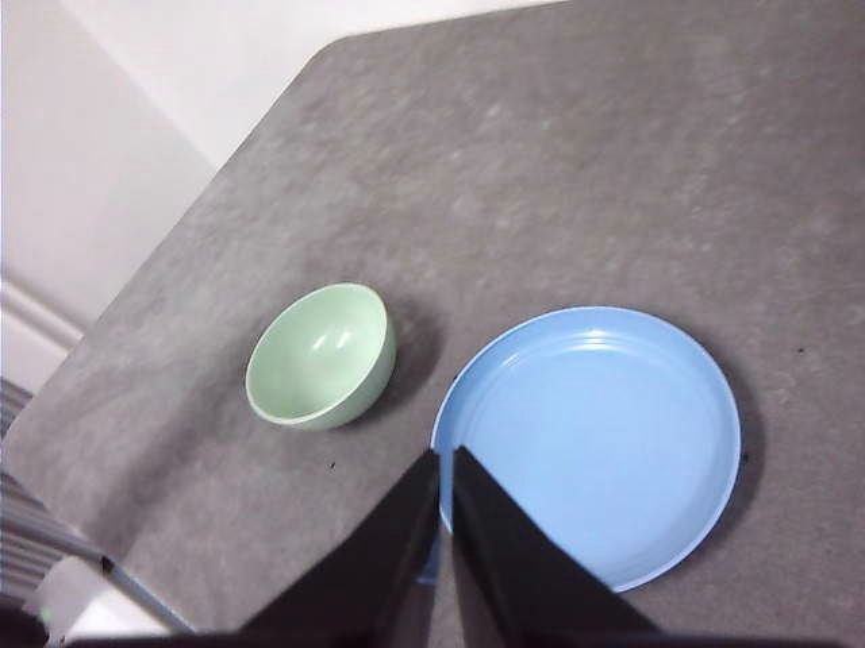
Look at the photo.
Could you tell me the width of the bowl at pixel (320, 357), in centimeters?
13.8
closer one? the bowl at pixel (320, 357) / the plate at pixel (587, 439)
plate
